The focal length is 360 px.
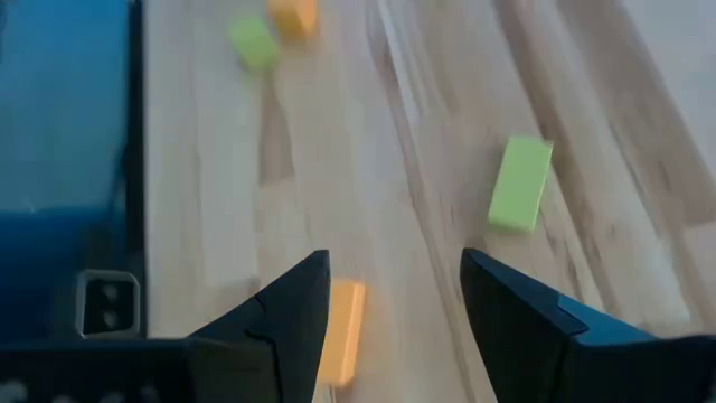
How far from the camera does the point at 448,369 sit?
0.228 m

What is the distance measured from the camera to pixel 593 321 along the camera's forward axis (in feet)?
0.205

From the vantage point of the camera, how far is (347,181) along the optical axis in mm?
274

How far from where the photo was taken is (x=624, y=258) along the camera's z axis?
22.6cm

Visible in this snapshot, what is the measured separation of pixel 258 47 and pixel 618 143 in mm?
281

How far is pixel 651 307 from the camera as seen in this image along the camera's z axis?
216mm

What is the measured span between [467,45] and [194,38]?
253mm

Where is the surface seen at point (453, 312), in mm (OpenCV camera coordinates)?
(57, 71, 236)

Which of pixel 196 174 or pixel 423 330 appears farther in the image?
pixel 196 174

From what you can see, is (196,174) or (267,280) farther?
(196,174)

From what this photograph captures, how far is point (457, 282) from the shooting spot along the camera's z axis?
0.241 m

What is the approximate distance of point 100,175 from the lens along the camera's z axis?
1.017 ft

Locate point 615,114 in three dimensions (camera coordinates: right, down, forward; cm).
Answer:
(17.4, -6.2, 25.1)

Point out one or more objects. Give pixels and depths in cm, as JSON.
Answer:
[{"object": "orange block", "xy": [340, 329], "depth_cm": 21.8}, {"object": "yellow-green block", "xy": [520, 183], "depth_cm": 23.9}]

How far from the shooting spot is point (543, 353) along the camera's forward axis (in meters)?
0.064

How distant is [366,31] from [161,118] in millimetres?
197

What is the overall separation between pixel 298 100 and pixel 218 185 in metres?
0.095

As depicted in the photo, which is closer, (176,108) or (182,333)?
(182,333)
